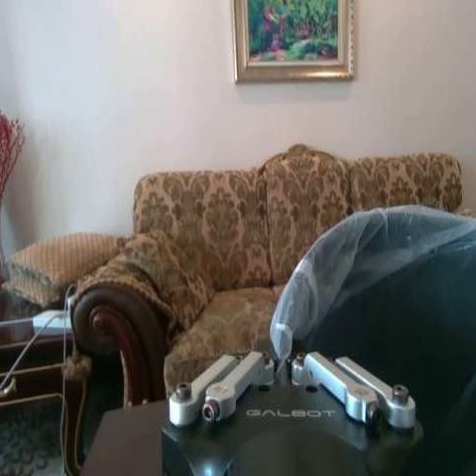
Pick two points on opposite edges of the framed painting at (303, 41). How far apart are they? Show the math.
True span ≈ 79.0 cm
Edge pixels: (234, 41), (353, 41)
Apparent span = 353 − 234 = 119 px
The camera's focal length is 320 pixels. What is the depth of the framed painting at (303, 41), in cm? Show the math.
Depth = focal length × true span / apparent span = 320 × 79.0 / 119 = 212.4 cm
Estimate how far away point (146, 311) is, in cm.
124.7
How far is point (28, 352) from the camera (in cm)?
125.9
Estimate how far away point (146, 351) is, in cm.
124.2
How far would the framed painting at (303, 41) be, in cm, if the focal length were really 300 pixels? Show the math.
Depth = focal length × true span / apparent span = 300 × 79.0 / 119 = 199.2 cm
